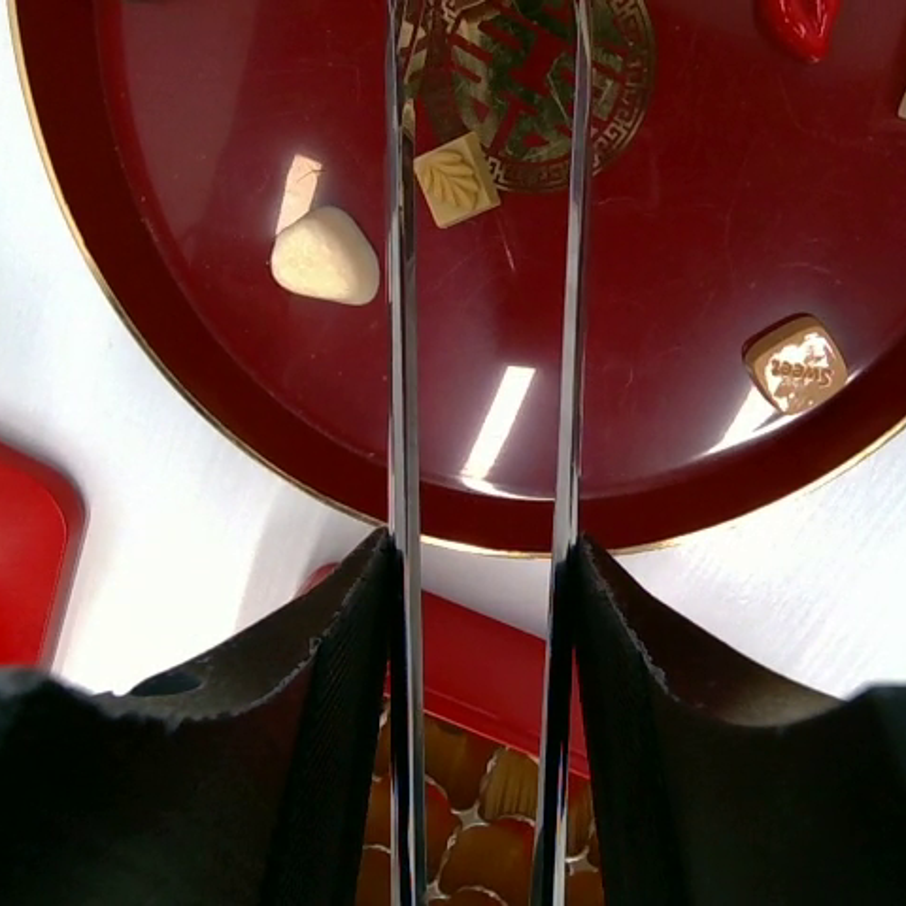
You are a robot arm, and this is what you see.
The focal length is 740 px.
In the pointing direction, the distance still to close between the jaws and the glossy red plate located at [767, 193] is 0.119m.
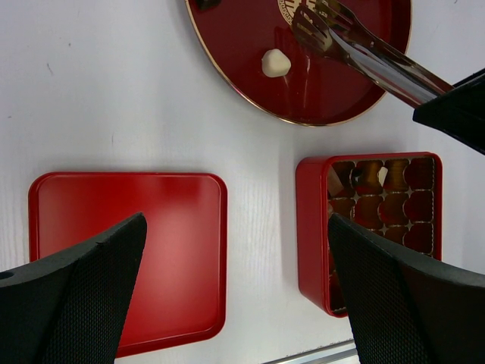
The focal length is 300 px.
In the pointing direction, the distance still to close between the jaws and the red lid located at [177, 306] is 0.022m.
